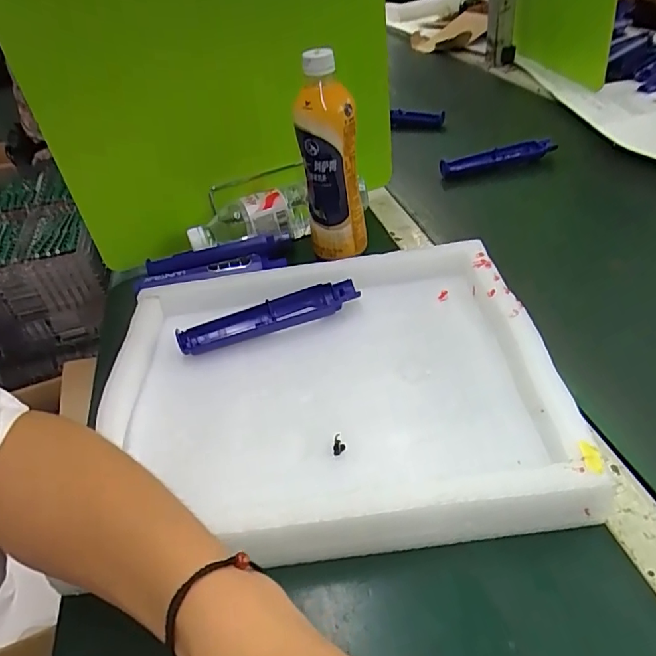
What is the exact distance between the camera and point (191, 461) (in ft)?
1.216

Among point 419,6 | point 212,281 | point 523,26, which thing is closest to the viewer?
point 212,281

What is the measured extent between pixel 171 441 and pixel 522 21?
44.99 inches

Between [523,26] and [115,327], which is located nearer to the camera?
[115,327]

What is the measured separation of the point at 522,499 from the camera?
0.966 ft

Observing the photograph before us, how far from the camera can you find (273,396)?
1.371ft

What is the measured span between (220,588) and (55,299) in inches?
29.05

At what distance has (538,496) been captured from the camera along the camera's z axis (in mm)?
295

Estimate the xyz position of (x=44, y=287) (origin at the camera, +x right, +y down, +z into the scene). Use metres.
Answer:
(-0.455, -0.064, 0.806)

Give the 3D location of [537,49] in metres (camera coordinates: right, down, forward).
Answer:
(0.441, -0.586, 1.056)

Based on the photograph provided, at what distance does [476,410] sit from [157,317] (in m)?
0.313

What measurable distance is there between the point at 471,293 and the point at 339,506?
0.255 meters

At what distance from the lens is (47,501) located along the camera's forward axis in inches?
10.79

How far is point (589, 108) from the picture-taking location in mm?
864

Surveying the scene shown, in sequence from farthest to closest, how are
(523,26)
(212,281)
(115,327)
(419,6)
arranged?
(419,6) → (523,26) → (115,327) → (212,281)

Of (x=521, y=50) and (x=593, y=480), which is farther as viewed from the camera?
(x=521, y=50)

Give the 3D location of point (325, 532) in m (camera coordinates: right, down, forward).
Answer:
(-0.001, 0.123, 0.302)

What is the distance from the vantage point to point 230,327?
1.551ft

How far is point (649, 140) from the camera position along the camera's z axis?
0.758m

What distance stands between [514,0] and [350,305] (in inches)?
36.89

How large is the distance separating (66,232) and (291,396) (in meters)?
0.651

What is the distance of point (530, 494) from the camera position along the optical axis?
29.3 centimetres

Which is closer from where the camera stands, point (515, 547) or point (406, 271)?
point (515, 547)
